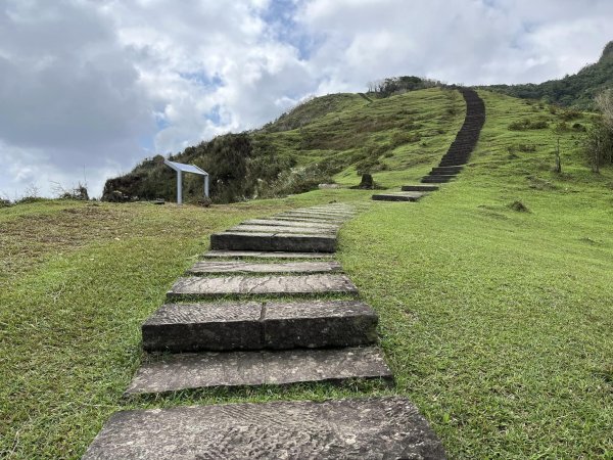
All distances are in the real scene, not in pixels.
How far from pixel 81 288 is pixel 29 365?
978 mm

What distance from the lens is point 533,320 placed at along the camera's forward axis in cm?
289

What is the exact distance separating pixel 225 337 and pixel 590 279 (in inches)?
154

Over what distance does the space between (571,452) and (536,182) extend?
15027mm

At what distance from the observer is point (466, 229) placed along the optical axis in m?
7.62

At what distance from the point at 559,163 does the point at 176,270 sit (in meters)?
15.9

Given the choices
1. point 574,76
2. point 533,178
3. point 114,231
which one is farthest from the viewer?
point 574,76

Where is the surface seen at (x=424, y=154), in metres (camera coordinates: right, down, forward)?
(5.61, -3.57, 21.23)

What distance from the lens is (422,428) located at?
64.3 inches

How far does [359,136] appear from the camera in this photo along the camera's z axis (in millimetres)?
32281

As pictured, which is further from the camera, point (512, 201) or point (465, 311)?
point (512, 201)

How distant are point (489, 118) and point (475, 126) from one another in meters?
3.46

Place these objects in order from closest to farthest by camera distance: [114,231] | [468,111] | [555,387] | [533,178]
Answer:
1. [555,387]
2. [114,231]
3. [533,178]
4. [468,111]

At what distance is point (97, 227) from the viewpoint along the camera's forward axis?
5.66 meters

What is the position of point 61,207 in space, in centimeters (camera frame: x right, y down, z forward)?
(-413, -39, 754)

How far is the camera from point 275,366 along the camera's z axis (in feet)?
7.06

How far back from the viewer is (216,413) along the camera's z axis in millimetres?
1732

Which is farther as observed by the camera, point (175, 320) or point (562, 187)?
point (562, 187)

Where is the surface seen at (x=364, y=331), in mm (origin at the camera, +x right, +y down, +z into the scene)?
(304, 535, 2352)

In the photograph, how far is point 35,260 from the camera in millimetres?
3828

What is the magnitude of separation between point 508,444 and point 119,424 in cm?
149

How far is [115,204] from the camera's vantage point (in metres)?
8.98

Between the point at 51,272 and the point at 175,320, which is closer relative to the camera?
the point at 175,320
